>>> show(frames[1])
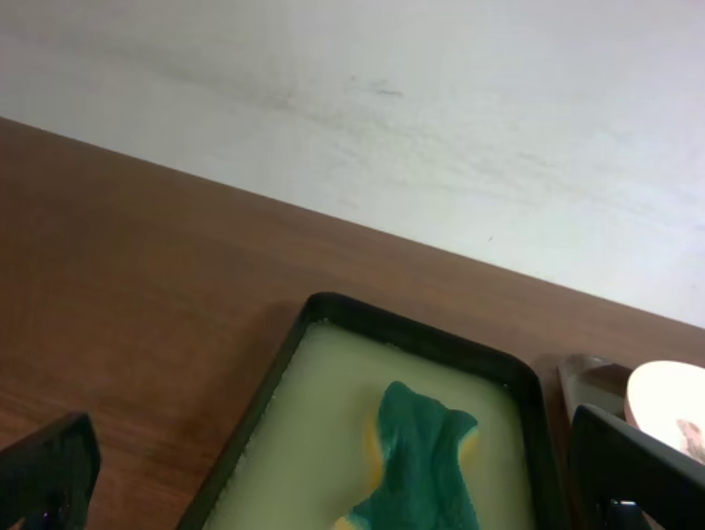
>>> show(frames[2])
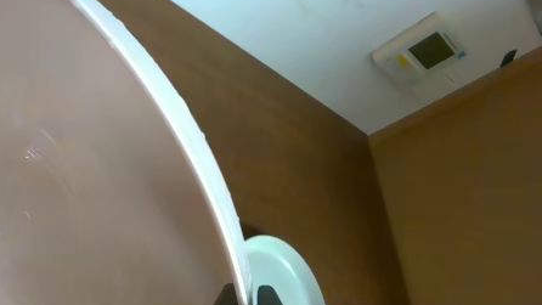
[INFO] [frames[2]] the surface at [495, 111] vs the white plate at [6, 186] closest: The white plate at [6, 186]
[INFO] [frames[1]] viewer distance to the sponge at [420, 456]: 11 inches
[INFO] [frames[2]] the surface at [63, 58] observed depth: 4 inches
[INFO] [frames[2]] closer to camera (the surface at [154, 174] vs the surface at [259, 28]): The surface at [154, 174]
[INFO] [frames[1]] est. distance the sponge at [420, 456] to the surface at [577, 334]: 13 inches
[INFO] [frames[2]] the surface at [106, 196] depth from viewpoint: 5 inches
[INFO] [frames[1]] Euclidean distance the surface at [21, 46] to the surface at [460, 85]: 23 inches
